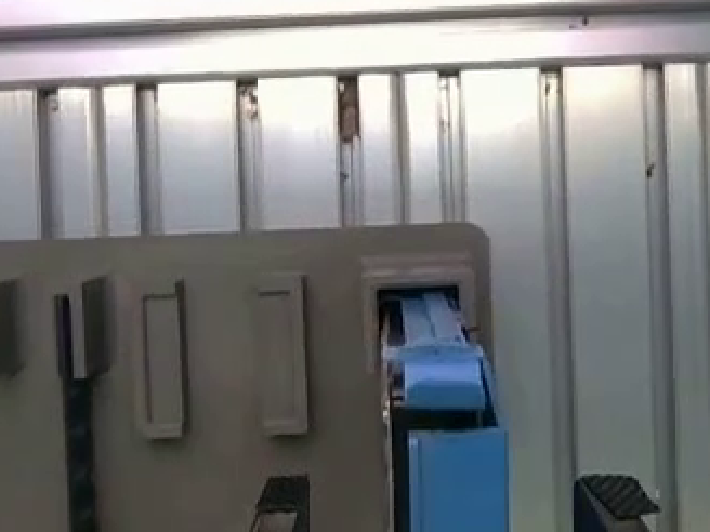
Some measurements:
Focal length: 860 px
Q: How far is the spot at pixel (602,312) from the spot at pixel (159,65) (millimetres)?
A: 198
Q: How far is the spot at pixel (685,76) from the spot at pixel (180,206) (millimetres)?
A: 202
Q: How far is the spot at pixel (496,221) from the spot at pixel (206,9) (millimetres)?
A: 139
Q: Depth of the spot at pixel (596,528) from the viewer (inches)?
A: 5.5
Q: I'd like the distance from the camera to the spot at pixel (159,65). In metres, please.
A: 0.334
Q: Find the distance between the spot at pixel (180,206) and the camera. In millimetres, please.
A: 338
